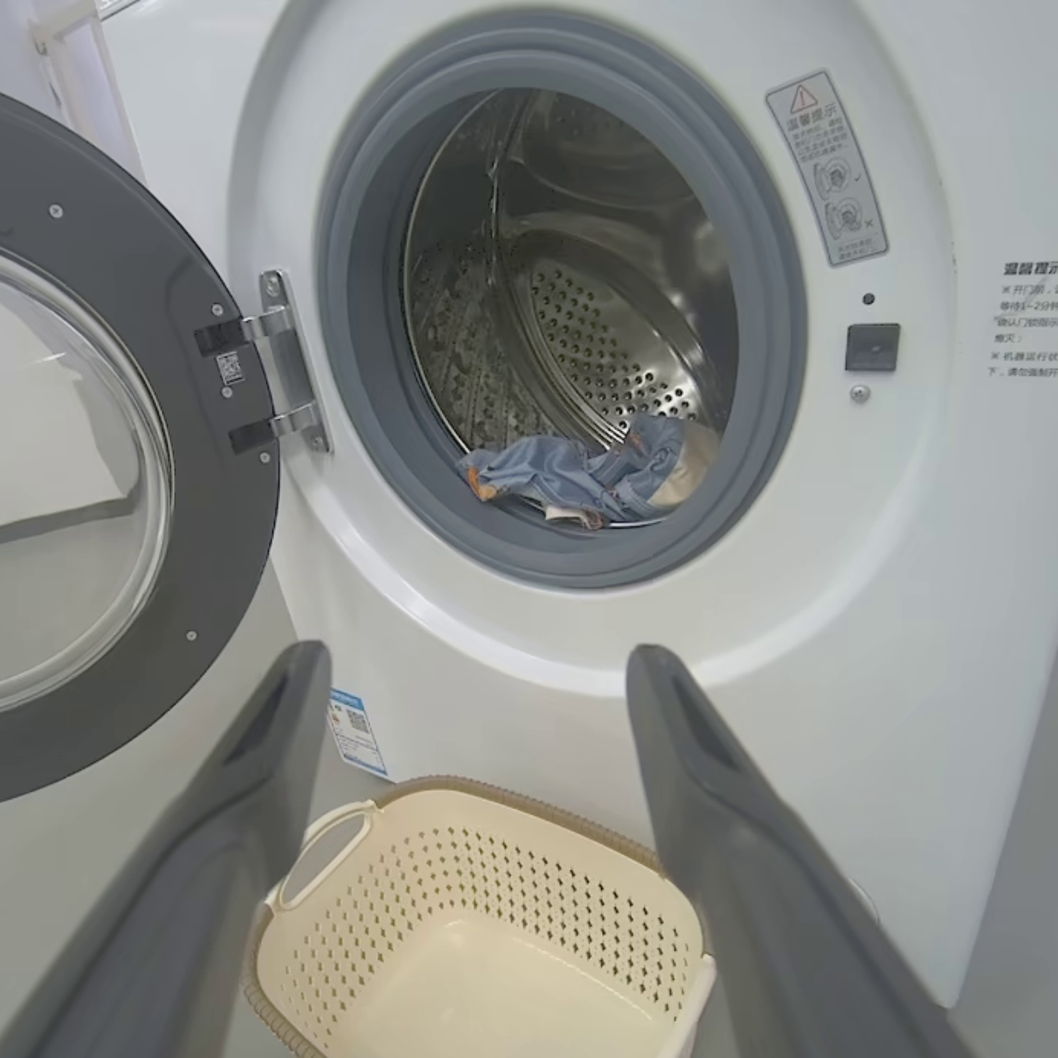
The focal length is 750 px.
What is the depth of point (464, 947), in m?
0.643
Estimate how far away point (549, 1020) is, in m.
0.573
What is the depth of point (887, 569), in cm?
37.2
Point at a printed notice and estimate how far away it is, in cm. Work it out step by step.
Location: (806, 110)
Endpoints: (797, 82), (865, 257)
Apparent size = √((865 − 797)² + (257 − 82)²) = 188 px
True size ≈ 7.9 cm
Depth = focal length × true size ÷ apparent size = 750 × 7.9 ÷ 188 = 31.5 cm
